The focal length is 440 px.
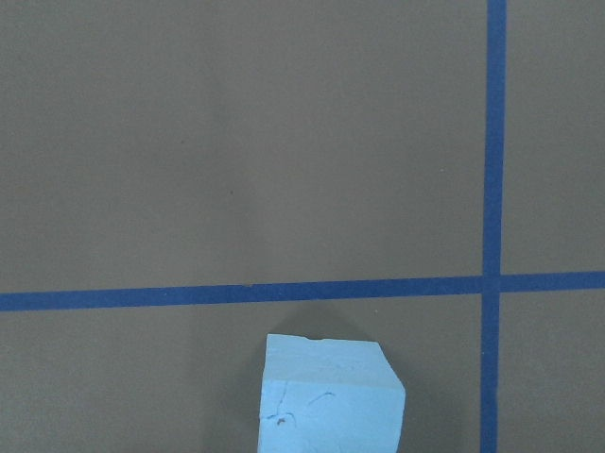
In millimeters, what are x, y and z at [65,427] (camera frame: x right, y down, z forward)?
(-131, 111, 242)

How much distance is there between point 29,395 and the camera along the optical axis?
0.786 feet

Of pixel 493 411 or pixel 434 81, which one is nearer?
pixel 434 81

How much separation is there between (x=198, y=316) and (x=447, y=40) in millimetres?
197

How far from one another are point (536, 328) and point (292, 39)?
8.11 inches

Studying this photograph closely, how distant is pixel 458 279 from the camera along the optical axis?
0.241 m

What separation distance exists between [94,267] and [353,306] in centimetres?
14.1

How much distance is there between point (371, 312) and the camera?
9.50 inches

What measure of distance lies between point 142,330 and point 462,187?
0.622 ft

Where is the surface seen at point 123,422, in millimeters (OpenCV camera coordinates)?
(-99, 108, 243)

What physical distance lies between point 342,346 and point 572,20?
0.209 m

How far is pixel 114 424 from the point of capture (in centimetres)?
24.3

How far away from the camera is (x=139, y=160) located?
0.229 metres

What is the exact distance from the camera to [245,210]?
233 millimetres

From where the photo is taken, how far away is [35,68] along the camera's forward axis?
22.2cm

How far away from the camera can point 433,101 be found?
0.230 meters

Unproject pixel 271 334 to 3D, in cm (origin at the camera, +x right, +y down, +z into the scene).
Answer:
(-1.7, 5.8, 24.0)

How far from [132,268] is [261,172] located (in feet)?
0.282

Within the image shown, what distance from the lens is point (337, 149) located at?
231 mm

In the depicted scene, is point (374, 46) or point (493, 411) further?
point (493, 411)
